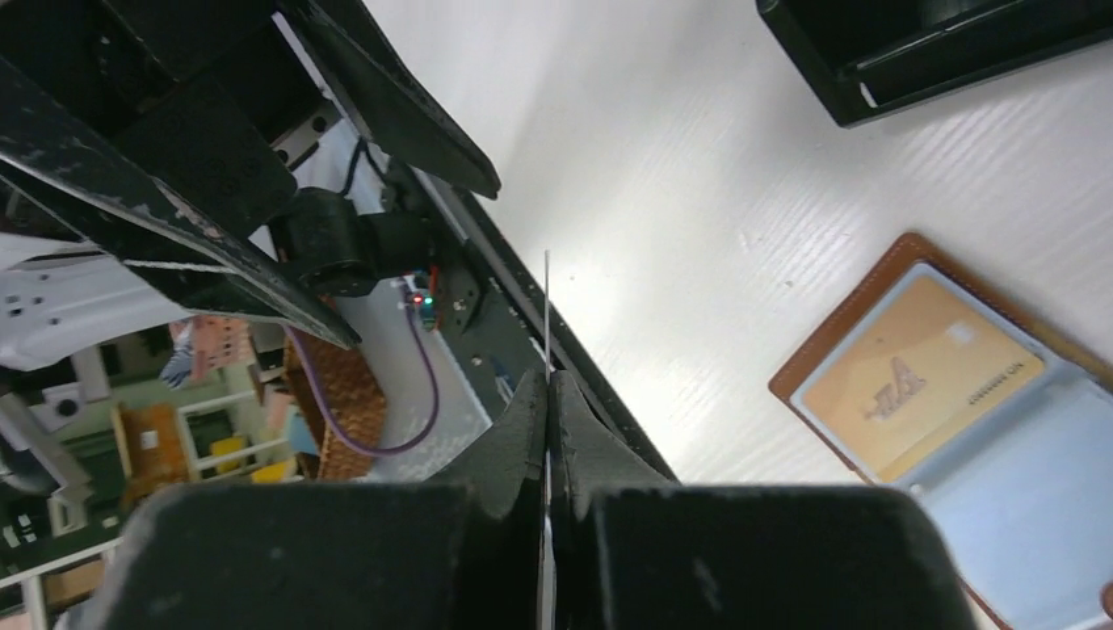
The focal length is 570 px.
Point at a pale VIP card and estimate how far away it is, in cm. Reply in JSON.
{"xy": [929, 368], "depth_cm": 23.7}
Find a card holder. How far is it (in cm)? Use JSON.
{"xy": [999, 449], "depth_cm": 22.3}
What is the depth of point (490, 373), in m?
0.520
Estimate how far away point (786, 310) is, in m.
0.292
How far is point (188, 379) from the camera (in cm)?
93.7
